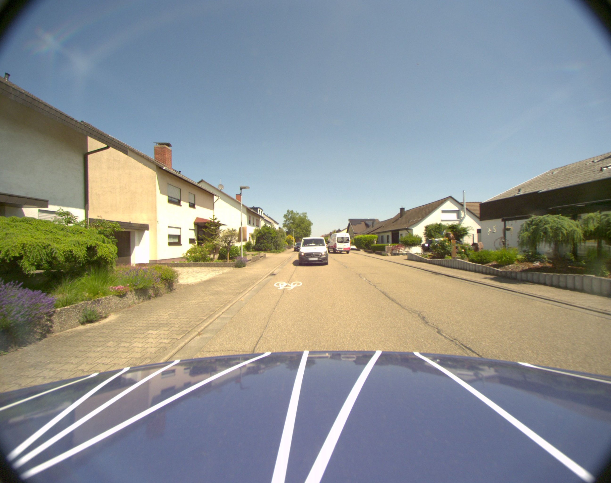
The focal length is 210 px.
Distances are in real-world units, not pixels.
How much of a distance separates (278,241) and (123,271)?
79.8ft

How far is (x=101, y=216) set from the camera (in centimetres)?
1285

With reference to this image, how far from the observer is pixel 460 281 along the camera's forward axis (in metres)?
8.74

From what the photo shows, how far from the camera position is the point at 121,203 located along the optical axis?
12831 mm

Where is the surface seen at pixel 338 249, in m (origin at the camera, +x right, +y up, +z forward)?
(3.79, -0.66, 25.72)

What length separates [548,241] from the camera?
22.8ft

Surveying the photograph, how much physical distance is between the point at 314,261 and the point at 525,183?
17.3 meters

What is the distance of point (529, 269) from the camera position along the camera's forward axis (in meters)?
8.75

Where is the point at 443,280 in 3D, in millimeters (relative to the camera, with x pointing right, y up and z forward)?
(5820, -1554, 9163)

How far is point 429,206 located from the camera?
97.0 feet

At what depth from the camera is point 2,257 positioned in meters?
3.57

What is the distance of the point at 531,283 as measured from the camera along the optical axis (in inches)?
299

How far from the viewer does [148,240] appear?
42.1 ft

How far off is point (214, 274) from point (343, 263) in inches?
353

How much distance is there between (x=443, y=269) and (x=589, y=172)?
899 cm

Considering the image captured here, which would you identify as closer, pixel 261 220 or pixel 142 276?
pixel 142 276

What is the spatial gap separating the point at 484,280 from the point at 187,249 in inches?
700

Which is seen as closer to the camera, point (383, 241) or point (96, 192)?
point (96, 192)

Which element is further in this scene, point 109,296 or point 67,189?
point 67,189

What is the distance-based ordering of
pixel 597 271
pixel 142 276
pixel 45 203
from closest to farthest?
pixel 142 276
pixel 597 271
pixel 45 203

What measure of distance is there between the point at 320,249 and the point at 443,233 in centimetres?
1460

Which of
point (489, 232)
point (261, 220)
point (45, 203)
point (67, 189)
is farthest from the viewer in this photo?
point (261, 220)

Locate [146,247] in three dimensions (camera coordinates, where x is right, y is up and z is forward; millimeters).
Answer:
(-9504, -206, 12733)
